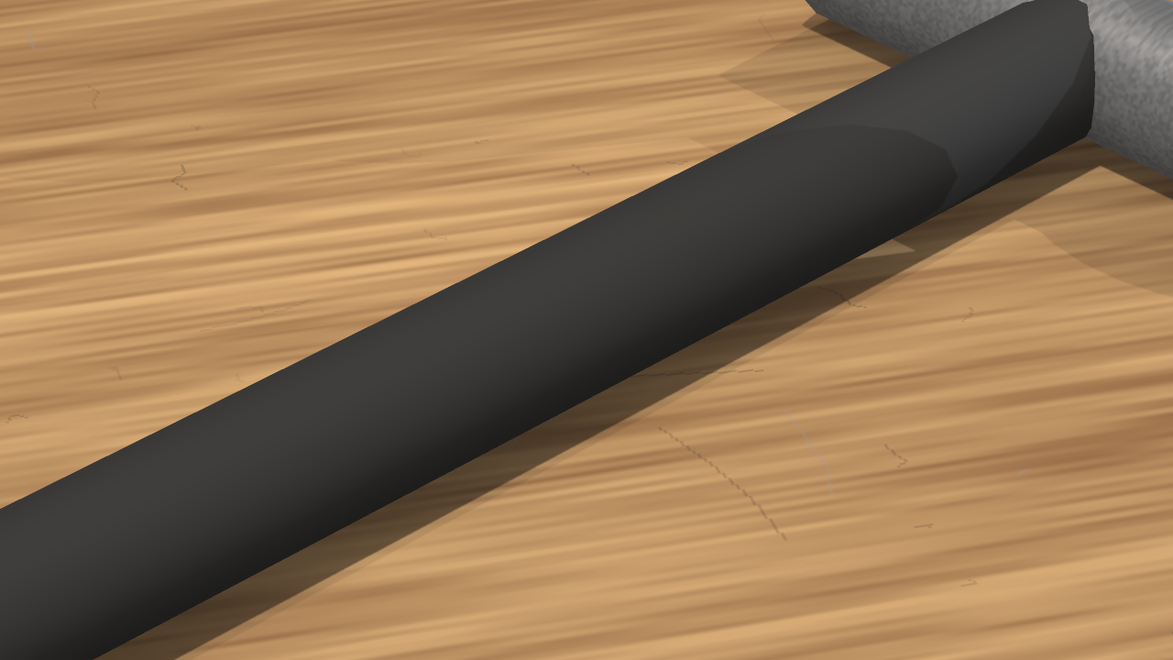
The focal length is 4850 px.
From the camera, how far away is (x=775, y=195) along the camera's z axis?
0.762 m

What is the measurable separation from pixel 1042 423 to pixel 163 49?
0.186 m

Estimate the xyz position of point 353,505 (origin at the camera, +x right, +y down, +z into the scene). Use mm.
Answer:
(-34, 26, 709)

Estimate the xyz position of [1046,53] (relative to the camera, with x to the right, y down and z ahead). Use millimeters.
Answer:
(76, -46, 802)

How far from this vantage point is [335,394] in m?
0.708

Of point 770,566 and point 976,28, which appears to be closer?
point 770,566

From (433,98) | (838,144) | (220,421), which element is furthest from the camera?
(433,98)

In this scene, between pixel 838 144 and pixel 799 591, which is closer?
pixel 799 591

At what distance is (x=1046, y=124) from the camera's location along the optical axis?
80.0 cm

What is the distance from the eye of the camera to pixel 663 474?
28.96 inches

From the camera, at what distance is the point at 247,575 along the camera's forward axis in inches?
27.64

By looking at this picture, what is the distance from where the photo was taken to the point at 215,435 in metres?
0.697

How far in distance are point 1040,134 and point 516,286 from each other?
0.112m

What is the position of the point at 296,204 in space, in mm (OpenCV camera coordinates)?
(-48, -21, 803)

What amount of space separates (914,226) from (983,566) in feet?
0.302

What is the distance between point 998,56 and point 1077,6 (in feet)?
0.072

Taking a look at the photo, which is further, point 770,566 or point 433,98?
point 433,98

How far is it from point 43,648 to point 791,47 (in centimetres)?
23.1

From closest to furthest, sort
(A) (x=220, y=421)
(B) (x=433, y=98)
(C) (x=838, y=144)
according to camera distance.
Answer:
(A) (x=220, y=421) < (C) (x=838, y=144) < (B) (x=433, y=98)

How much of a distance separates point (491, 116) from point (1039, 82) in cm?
9.6

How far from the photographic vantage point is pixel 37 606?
0.670 m

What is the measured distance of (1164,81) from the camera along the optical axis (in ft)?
2.619

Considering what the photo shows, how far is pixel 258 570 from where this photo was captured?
70.4 centimetres
